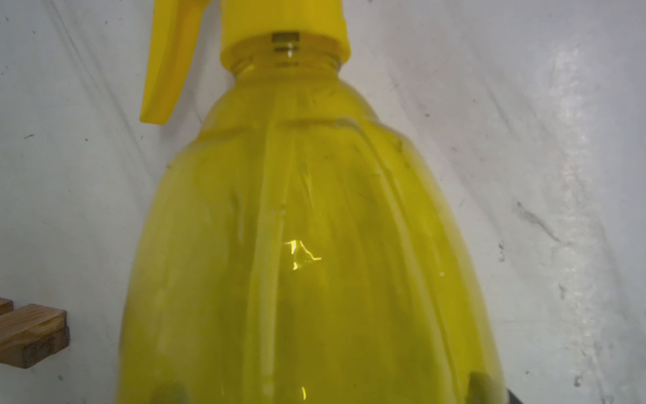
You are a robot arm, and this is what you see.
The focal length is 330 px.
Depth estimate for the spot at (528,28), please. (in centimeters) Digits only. 10.2
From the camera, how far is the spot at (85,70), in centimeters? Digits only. 13.2
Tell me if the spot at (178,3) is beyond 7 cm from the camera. yep
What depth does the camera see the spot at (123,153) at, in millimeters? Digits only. 133
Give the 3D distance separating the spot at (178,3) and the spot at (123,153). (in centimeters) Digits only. 6.5
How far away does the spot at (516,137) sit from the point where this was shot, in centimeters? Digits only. 10.6
